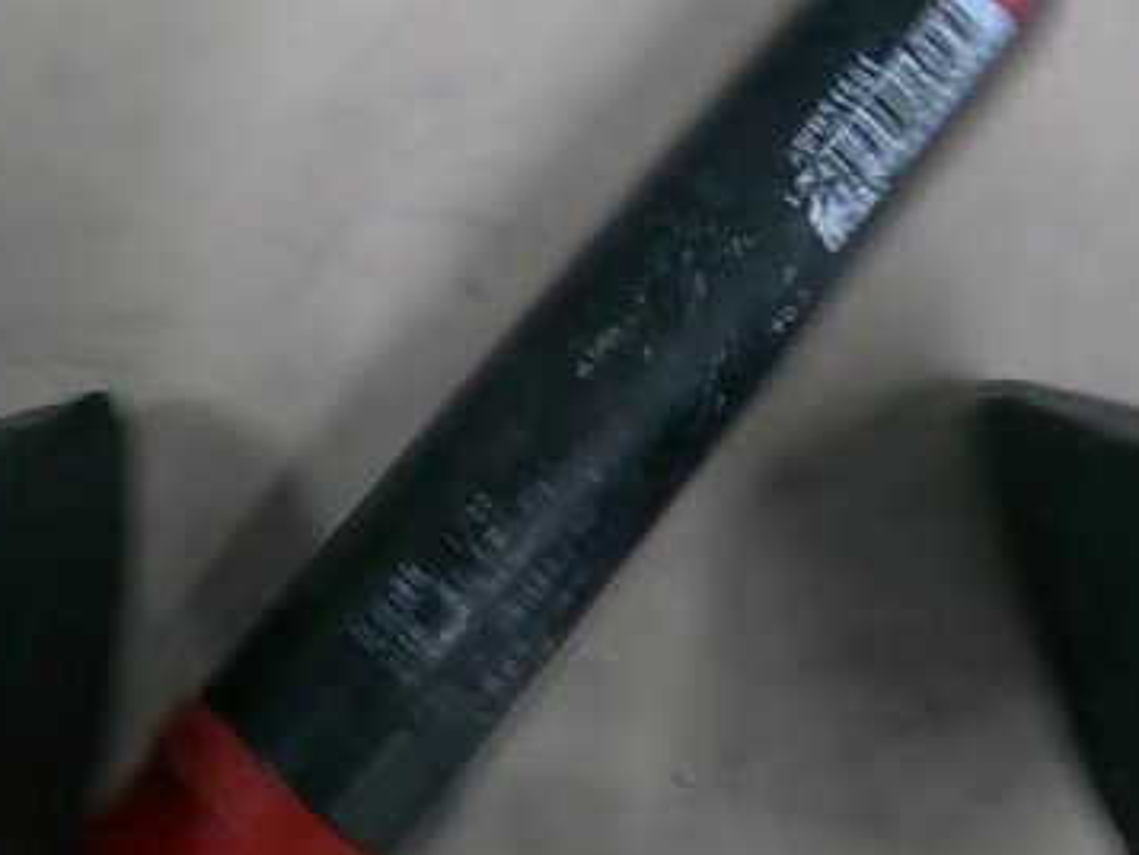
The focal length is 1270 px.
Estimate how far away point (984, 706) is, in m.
0.091
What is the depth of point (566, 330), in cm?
9.4
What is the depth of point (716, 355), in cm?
9.3
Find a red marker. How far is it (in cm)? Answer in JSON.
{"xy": [626, 384], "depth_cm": 9.2}
